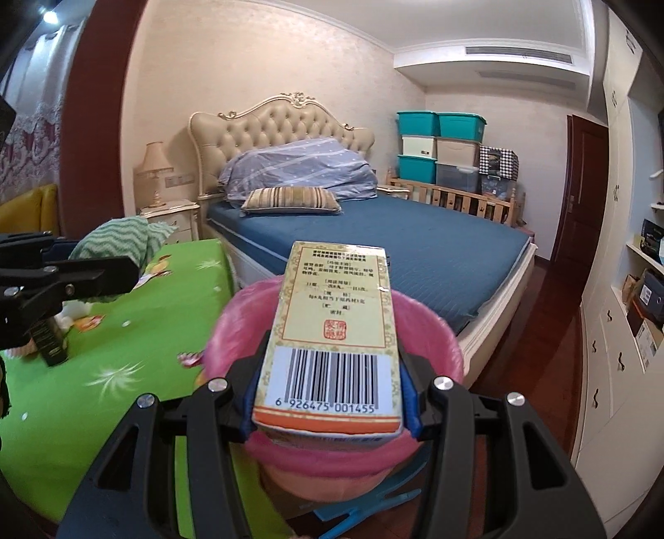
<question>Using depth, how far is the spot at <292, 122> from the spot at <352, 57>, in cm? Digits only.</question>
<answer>139.7</answer>
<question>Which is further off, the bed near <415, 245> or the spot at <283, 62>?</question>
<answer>spot at <283, 62></answer>
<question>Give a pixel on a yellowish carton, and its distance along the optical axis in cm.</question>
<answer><332, 328>, 9.9 cm</answer>
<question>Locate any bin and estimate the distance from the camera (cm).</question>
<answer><440, 344>, 23.3 cm</answer>
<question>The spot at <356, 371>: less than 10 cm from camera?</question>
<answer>yes</answer>
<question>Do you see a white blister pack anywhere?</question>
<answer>no</answer>
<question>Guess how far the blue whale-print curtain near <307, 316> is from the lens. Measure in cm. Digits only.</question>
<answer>not in frame</answer>
